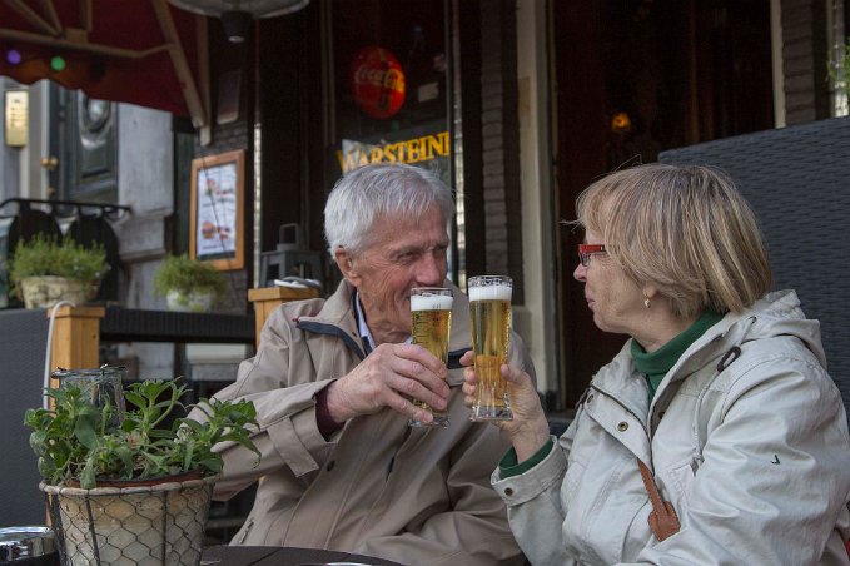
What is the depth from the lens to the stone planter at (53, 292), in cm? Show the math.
Edges: (20, 293), (98, 288)
Real size parallel to the image plane ≈ 34.8 cm
Size in the image = sqrt((98 - 20)^2 + (293 - 288)^2) = 78 px
Focal length ≈ 980 px
Depth = focal length * real size / size in the image = 980 * 34.8 / 78 = 437.2 cm
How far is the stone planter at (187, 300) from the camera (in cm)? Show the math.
Edges: (165, 300), (213, 302)
Real size parallel to the image plane ≈ 28.6 cm
Size in the image = sqrt((213 - 165)^2 + (302 - 300)^2) = 48 px
Depth = focal length * real size / size in the image = 980 * 28.6 / 48 = 583.9 cm
